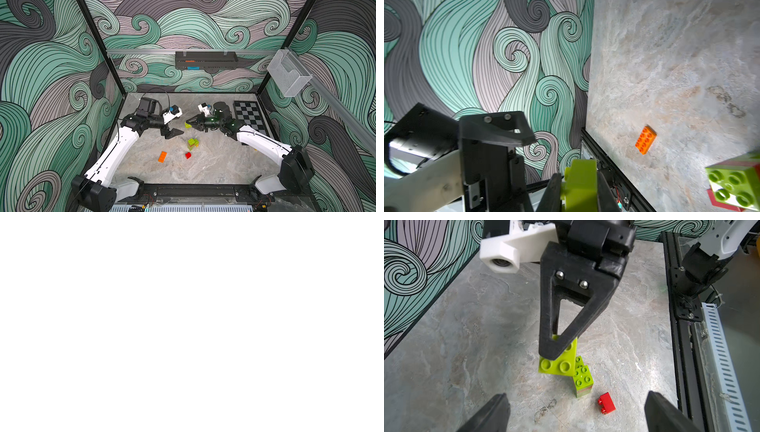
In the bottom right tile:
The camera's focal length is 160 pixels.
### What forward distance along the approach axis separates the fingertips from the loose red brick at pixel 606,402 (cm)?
Roughly 14.1 centimeters.

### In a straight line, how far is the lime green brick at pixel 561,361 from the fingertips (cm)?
That's about 4.4 centimeters.

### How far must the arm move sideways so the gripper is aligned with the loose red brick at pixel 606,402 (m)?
Should be 0.062 meters right.

